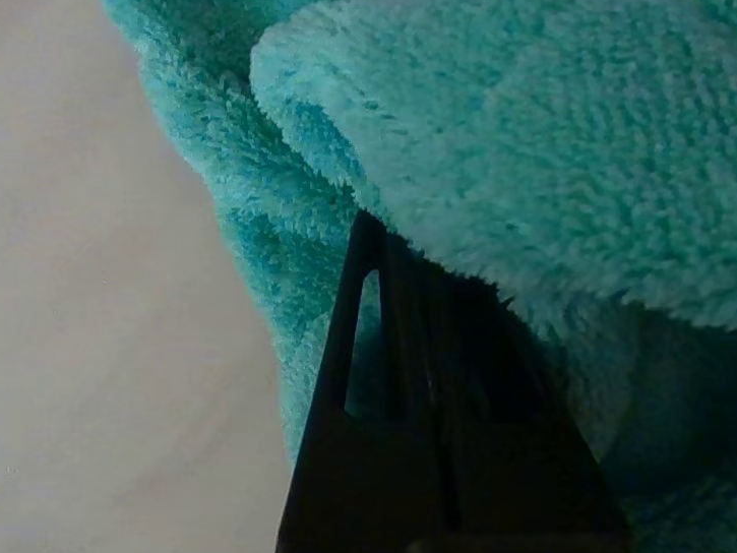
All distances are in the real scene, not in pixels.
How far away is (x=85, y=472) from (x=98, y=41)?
8.8 cm

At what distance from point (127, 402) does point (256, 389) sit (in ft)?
0.089

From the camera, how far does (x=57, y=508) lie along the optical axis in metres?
0.136

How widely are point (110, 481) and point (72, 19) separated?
0.310 feet

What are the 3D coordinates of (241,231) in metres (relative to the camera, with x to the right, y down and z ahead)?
(-0.025, -0.009, 0.127)

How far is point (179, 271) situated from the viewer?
131mm

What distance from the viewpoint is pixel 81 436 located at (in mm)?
135

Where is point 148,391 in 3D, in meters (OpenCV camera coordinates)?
(-0.044, 0.023, 0.133)

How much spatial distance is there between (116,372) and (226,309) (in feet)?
0.087

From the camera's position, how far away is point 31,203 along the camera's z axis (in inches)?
5.24

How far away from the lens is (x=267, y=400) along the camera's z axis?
131 millimetres

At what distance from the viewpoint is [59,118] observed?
13.2 centimetres

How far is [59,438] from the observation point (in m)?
0.135

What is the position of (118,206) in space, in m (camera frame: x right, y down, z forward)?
(-0.051, -0.014, 0.131)

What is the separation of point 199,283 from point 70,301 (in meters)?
0.028

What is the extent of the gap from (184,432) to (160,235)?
0.040 meters

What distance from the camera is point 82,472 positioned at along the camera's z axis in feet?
0.443

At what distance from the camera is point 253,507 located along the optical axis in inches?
5.20
